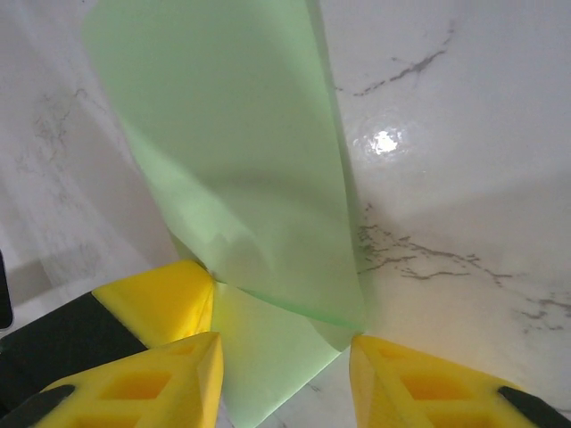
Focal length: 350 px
(1) At what distance from the camera does the spot at pixel 96,87 appear?
Solution: 16.0 cm
(2) At what distance from the camera does the spot at pixel 354,225 appear?
Solution: 8.6 cm
(3) At what distance from the camera does the spot at pixel 250,231 appear?
Solution: 11.9 cm
(4) At what distance from the camera does the spot at pixel 27,242 appear?
Solution: 52.7 cm
(5) At what distance from the camera does the spot at pixel 482,31 appear?
Solution: 5.5 cm
